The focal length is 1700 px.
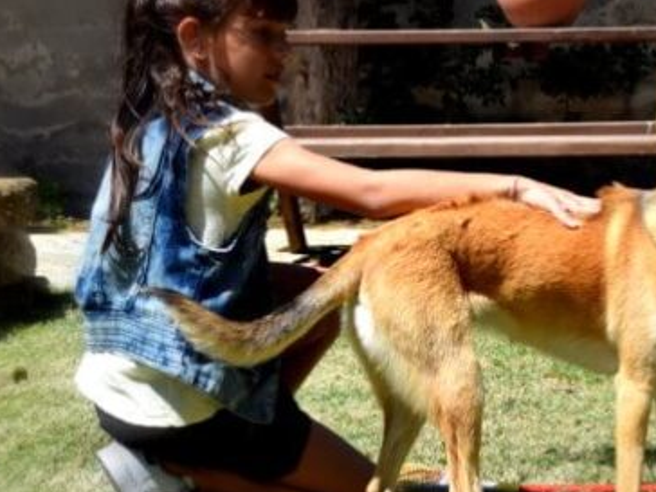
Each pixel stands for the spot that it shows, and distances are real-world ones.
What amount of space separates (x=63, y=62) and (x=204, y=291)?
6.91 m

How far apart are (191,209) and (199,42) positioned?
0.32 meters

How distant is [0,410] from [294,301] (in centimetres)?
185

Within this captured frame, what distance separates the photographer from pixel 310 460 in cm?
349

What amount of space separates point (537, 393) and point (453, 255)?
65.5 inches

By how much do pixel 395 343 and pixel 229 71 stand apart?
63cm

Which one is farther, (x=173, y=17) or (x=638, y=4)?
(x=638, y=4)

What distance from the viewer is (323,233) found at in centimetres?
865

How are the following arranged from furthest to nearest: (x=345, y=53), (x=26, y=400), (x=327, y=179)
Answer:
(x=345, y=53) → (x=26, y=400) → (x=327, y=179)

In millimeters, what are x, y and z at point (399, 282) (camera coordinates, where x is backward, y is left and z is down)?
(-3150, -133, 67)

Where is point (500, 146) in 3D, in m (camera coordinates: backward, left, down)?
(-6.96, -0.71, -0.41)

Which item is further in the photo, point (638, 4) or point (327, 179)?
point (638, 4)

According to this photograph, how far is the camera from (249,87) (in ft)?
11.0

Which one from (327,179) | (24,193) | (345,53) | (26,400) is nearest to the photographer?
(327,179)

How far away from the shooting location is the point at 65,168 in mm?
10041

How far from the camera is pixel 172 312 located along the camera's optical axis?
3061 millimetres

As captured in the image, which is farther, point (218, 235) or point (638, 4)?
point (638, 4)

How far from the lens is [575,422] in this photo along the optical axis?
14.6ft

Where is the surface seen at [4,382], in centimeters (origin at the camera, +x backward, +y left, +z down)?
(-513, 96, 41)

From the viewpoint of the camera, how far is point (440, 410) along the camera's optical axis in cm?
312

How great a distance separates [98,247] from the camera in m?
3.36

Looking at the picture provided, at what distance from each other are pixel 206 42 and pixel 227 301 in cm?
50

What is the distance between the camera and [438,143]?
696 centimetres
